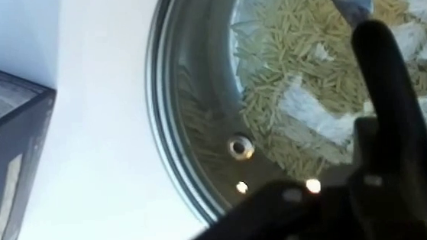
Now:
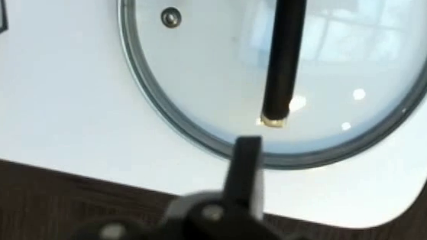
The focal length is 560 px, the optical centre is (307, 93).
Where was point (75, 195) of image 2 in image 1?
out of view
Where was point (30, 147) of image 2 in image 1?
out of view
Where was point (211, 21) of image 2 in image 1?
out of view
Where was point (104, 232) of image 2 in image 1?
on the gripper
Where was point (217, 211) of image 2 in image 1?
on the gripper
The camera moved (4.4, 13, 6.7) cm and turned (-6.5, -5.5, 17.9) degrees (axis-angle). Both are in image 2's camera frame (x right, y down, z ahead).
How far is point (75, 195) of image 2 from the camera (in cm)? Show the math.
Match in image 1: out of view, so can't triangulate
Depth ~ 106.8 cm
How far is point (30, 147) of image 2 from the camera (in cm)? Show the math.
Match in image 1: out of view, so can't triangulate
Depth ~ 31.6 cm
